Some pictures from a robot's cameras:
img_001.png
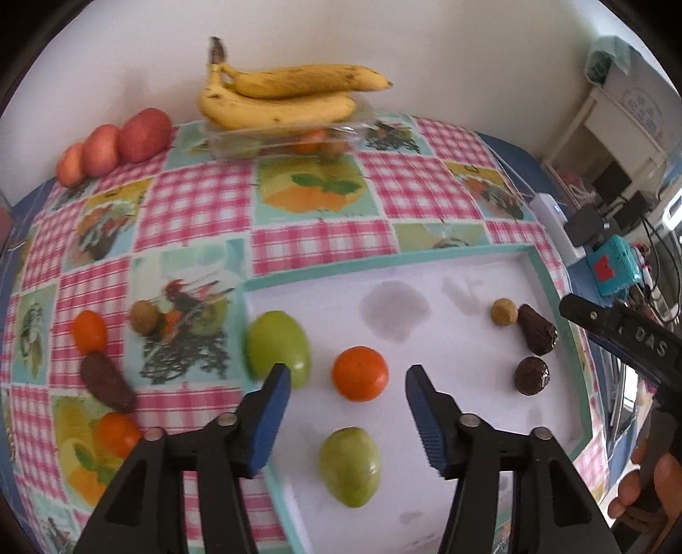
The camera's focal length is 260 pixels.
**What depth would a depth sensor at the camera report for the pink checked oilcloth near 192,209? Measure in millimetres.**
210 mm.

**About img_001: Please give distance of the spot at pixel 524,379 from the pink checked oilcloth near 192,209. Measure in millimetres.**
337 mm.

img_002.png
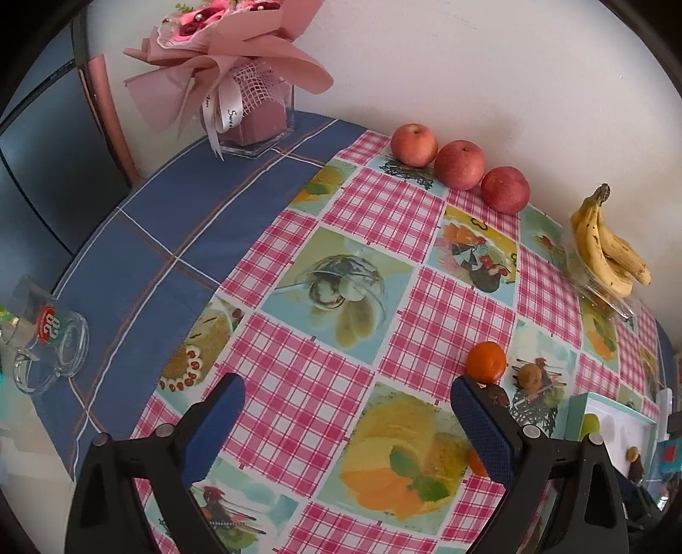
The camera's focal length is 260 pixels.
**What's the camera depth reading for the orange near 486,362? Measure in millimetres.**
198 mm.

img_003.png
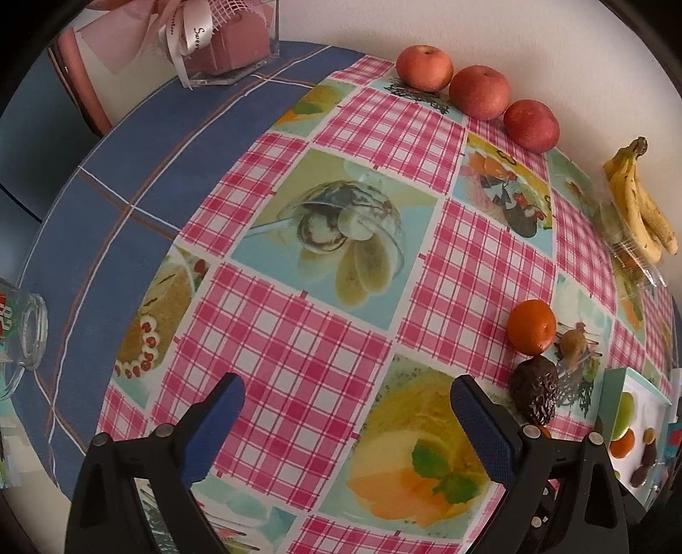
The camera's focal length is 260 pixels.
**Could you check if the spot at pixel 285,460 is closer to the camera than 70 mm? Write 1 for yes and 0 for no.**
0

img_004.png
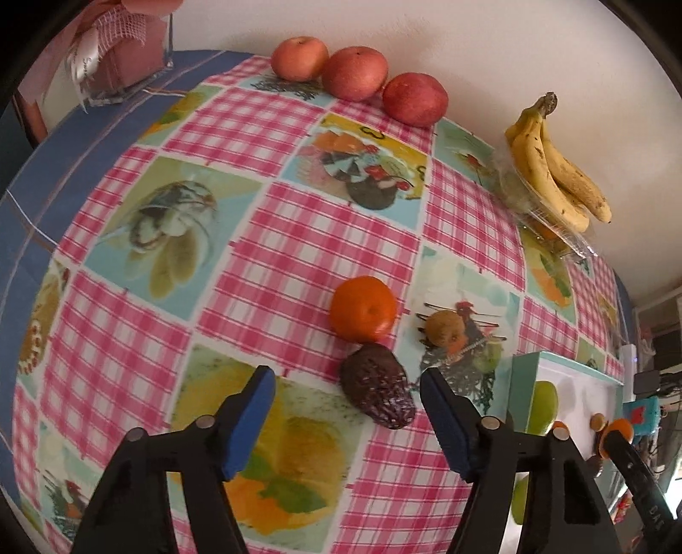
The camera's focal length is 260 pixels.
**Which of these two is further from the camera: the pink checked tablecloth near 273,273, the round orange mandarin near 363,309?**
The pink checked tablecloth.

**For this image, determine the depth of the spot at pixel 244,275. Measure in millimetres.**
157 mm.

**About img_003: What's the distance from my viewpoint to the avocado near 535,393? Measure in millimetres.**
129 mm.

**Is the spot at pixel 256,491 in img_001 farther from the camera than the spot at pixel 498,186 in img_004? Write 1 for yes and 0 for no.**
0

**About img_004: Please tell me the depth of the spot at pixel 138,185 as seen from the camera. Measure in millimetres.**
152 mm.

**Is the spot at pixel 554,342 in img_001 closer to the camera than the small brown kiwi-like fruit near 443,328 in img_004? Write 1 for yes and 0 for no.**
0

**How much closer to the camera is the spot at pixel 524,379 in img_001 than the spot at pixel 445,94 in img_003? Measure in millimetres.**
73 mm.

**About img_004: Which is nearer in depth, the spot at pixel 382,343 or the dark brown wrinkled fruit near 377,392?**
The dark brown wrinkled fruit near 377,392.

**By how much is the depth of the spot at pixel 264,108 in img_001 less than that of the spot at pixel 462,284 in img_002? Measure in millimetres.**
67 mm.

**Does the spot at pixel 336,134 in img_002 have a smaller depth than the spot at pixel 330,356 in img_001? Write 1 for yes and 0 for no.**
0

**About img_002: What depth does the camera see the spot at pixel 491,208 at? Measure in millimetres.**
332 mm.

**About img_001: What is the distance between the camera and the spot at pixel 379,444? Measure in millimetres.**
162 mm.

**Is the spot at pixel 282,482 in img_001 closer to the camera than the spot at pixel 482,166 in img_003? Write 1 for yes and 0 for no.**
1

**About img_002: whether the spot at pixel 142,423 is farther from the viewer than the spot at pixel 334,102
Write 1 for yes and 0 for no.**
0

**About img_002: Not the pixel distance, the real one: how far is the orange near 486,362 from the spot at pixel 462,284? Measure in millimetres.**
95 mm.

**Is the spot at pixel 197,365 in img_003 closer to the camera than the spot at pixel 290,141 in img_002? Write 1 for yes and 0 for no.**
1

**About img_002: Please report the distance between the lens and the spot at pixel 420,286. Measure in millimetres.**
258 mm.

